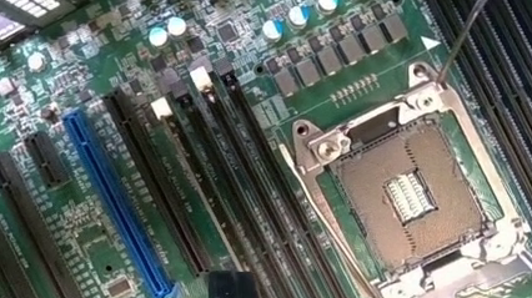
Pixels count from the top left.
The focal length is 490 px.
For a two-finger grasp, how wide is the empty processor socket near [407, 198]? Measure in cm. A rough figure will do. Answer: 5 centimeters
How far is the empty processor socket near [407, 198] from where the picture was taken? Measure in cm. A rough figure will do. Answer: 21 centimeters
